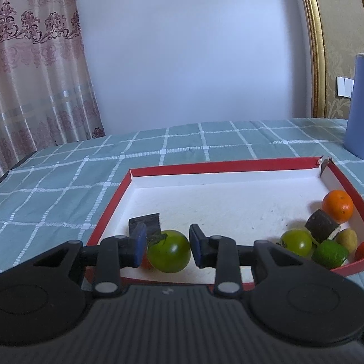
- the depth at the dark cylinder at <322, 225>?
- Around 17.6 cm.
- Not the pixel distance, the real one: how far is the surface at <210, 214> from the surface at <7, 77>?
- Around 98.9 cm.
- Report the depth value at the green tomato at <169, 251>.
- Around 13.9 cm.
